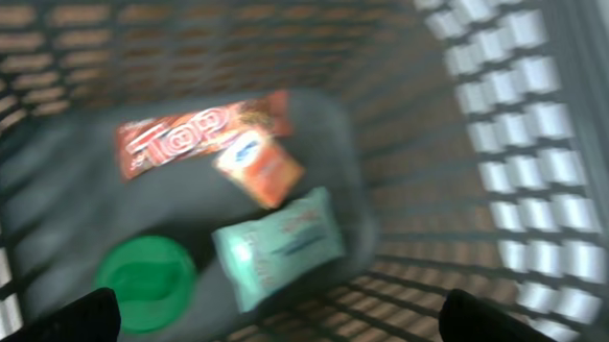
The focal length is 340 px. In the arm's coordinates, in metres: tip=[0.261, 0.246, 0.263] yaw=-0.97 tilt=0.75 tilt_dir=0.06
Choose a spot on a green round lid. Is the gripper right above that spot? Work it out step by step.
Green round lid: pixel (144, 282)
Where the gripper would land: (173, 266)
Gap right in the image ≈ -0.020 m
Gap up in the image ≈ -0.011 m
Image right, in the arm's axes = (cos(yaw), sin(yaw)) = (cos(-0.97), sin(-0.97)) = (0.565, -0.825)
Image up, in the arm's axes = (-sin(yaw), cos(yaw)) = (0.825, 0.565)
Move = gap right · image right + gap up · image up = -0.020 · (0.565, -0.825) + (-0.011) · (0.825, 0.565) = (-0.020, 0.010) m
Target = tip + move = (0.261, 0.246) + (-0.020, 0.010) = (0.241, 0.256) m
Distance to move = √((-0.020)² + 0.010²) = 0.022 m
Lined up (within 0.02 m)? 0.022 ≥ 0.02, so no
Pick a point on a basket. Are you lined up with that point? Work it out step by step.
Basket: pixel (525, 136)
Where the gripper would land: (173, 266)
Gap right in the image ≈ 0.235 m
Gap up in the image ≈ 0.101 m
Image right, in the arm's axes = (cos(yaw), sin(yaw)) = (cos(-0.97), sin(-0.97)) = (0.565, -0.825)
Image up, in the arm's axes = (-sin(yaw), cos(yaw)) = (0.825, 0.565)
Move = gap right · image right + gap up · image up = 0.235 · (0.565, -0.825) + 0.101 · (0.825, 0.565) = (0.216, -0.137) m
Target = tip + move = (0.261, 0.246) + (0.216, -0.137) = (0.477, 0.109) m
Distance to move = √(0.216² + (-0.137)²) = 0.256 m
Lined up (within 0.02 m)? 0.256 ≥ 0.02, so no
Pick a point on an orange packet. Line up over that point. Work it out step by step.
Orange packet: pixel (258, 166)
Where the gripper would land: (173, 266)
Gap right in the image ≈ 0.080 m
Gap up in the image ≈ 0.092 m
Image right, in the arm's axes = (cos(yaw), sin(yaw)) = (cos(-0.97), sin(-0.97)) = (0.565, -0.825)
Image up, in the arm's axes = (-sin(yaw), cos(yaw)) = (0.825, 0.565)
Move = gap right · image right + gap up · image up = 0.080 · (0.565, -0.825) + 0.092 · (0.825, 0.565) = (0.121, -0.014) m
Target = tip + move = (0.261, 0.246) + (0.121, -0.014) = (0.382, 0.232) m
Distance to move = √(0.121² + (-0.014)²) = 0.122 m
Lined up already (within 0.02 m)? 0.122 ≥ 0.02, so no
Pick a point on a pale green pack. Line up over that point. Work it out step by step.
Pale green pack: pixel (280, 245)
Where the gripper would land: (173, 266)
Gap right in the image ≈ 0.107 m
Gap up in the image ≈ 0.016 m
Image right, in the arm's axes = (cos(yaw), sin(yaw)) = (cos(-0.97), sin(-0.97)) = (0.565, -0.825)
Image up, in the arm's axes = (-sin(yaw), cos(yaw)) = (0.825, 0.565)
Move = gap right · image right + gap up · image up = 0.107 · (0.565, -0.825) + 0.016 · (0.825, 0.565) = (0.074, -0.079) m
Target = tip + move = (0.261, 0.246) + (0.074, -0.079) = (0.335, 0.167) m
Distance to move = √(0.074² + (-0.079)²) = 0.108 m
Lined up already (within 0.02 m)? 0.108 ≥ 0.02, so no
